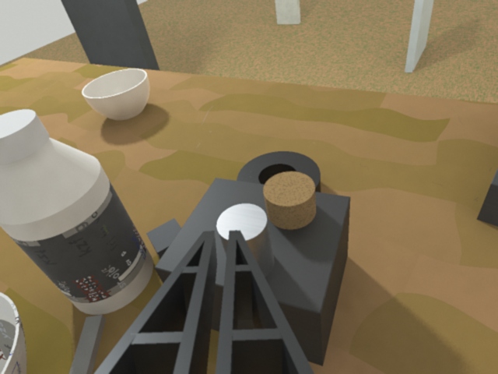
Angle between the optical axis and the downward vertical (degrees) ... 50 deg
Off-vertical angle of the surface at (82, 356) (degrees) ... 90 deg
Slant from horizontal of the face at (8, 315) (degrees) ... 67 deg
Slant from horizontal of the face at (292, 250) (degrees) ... 0 deg
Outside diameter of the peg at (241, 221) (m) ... 0.023 metres
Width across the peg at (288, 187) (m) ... 0.028 metres
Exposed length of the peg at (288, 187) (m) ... 0.018 metres
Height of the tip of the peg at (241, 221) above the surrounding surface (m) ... 0.030 metres
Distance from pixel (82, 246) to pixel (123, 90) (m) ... 0.339 metres
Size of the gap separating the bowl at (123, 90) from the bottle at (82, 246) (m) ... 0.202 metres
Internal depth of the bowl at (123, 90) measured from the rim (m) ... 0.033 metres
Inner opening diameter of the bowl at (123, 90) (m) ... 0.080 metres
